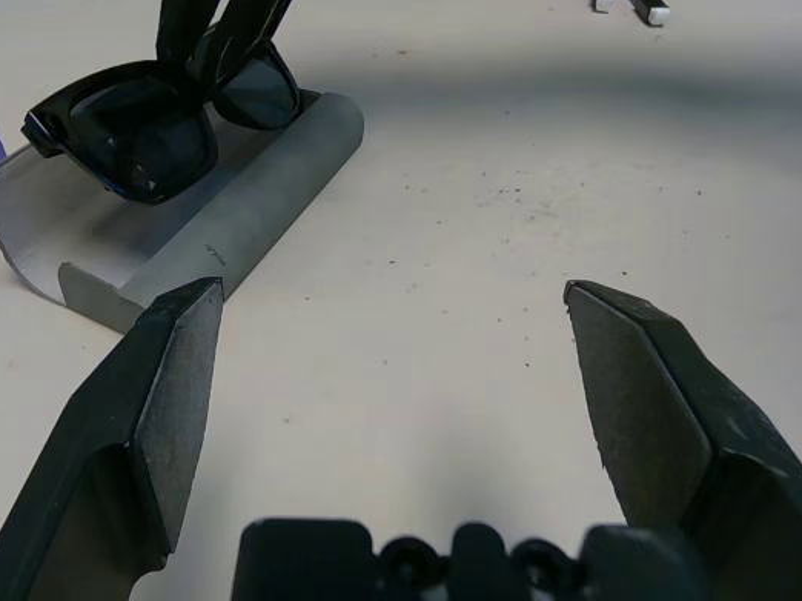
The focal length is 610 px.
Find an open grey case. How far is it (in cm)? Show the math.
Position in the image: (217, 208)
Edges: (3, 253), (320, 191)
Size in the image = √((320 - 3)² + (253 - 191)²) = 323 px
Actual size ≈ 13.2 cm
Distance from the camera = focal length × actual size / size in the image = 610 × 13.2 / 323 = 24.9 cm
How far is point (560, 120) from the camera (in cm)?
31.1
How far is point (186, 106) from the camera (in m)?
0.231
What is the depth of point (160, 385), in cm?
8.6
